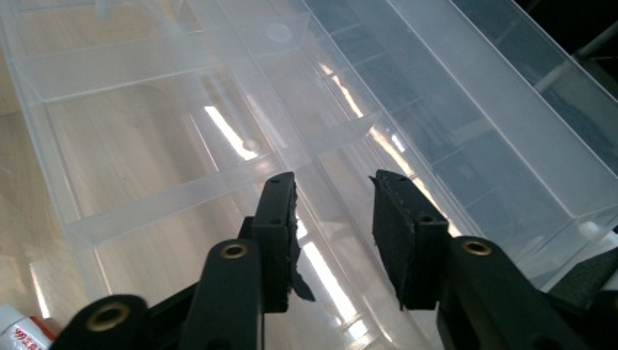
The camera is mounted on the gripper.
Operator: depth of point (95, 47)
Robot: Around 12.7 inches.
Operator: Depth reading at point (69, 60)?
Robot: It's about 12.1 inches away.
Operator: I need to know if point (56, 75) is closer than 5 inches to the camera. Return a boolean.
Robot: false
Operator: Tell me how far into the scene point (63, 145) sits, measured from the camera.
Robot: Somewhere near 10.6 inches.
